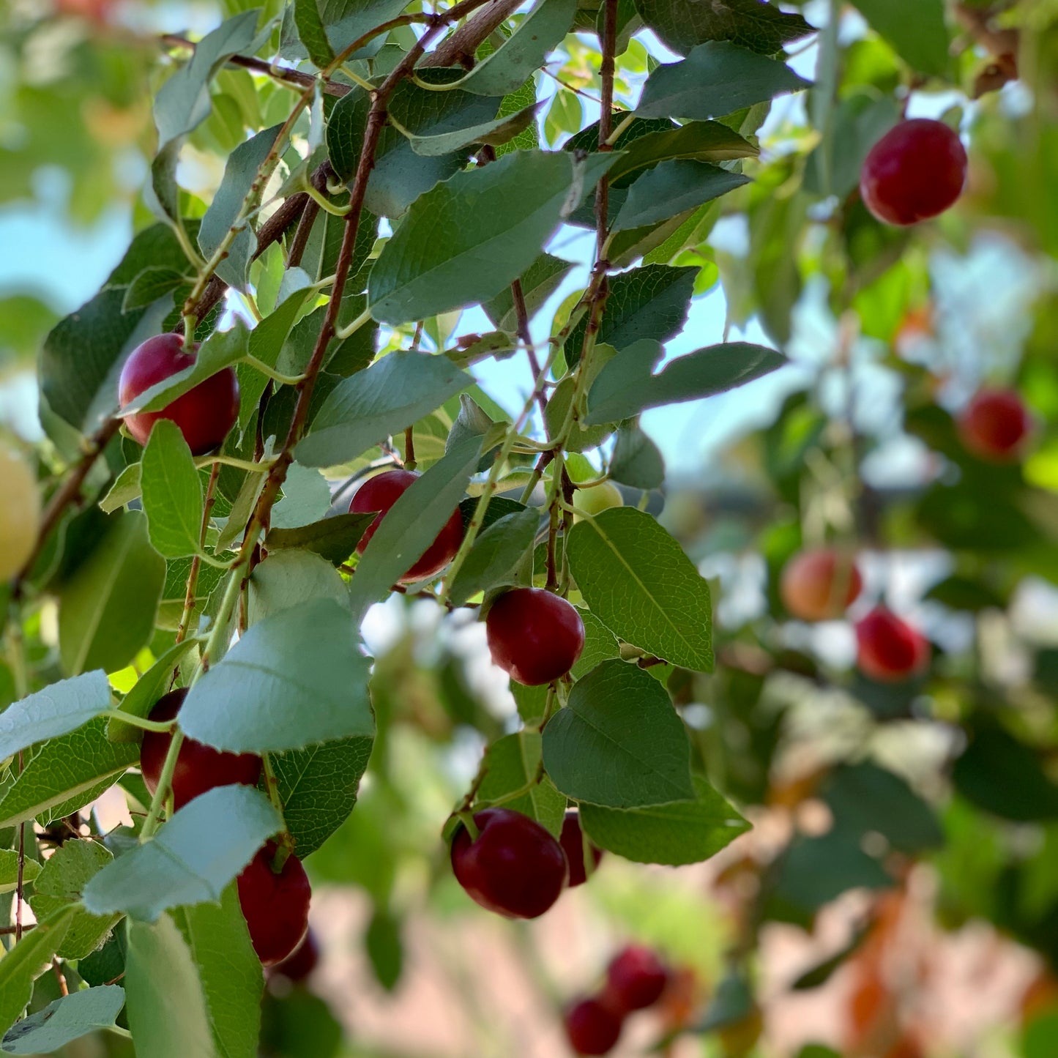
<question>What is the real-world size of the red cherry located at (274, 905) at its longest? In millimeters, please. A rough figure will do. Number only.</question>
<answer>21</answer>
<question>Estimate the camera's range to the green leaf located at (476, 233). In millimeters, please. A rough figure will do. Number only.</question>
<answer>318</answer>
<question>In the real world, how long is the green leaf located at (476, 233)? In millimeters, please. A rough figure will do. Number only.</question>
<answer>49</answer>
